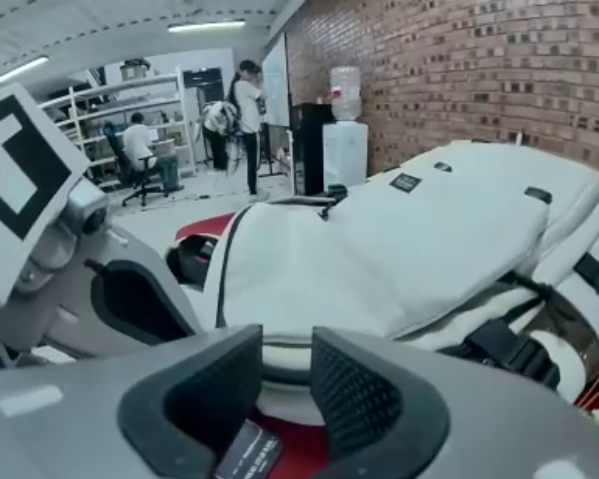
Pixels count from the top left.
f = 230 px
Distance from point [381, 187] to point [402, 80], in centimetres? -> I get 159.4 centimetres.
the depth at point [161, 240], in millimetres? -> The depth is 1991 millimetres.
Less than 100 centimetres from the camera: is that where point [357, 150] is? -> No
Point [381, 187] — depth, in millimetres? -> I'd estimate 335 millimetres.
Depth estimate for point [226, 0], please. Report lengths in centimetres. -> Its depth is about 245.8 centimetres.
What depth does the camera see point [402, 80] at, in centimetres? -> The camera is 137.6 centimetres from point [402, 80].
